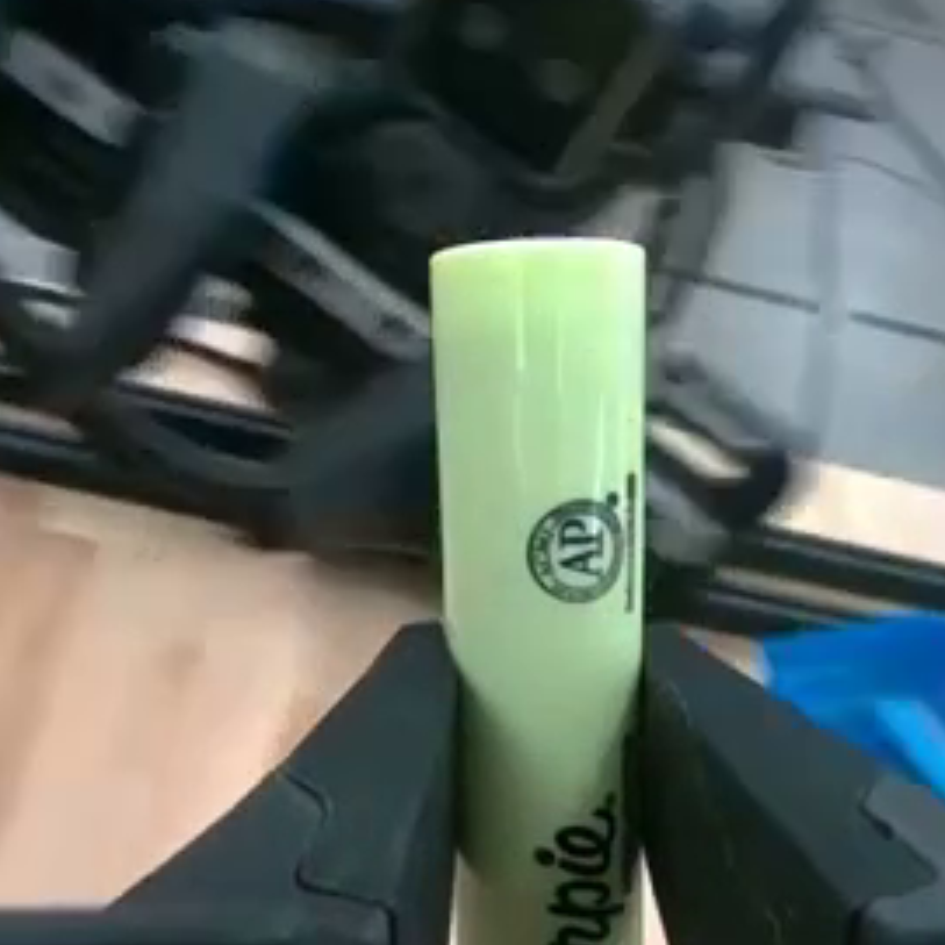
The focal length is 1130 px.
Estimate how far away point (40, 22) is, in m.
0.223
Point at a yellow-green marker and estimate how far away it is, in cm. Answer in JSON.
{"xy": [542, 294], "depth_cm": 8.7}
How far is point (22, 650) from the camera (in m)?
0.475
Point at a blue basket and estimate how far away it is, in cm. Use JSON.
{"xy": [897, 685], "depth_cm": 54.1}
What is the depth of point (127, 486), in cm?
55.9
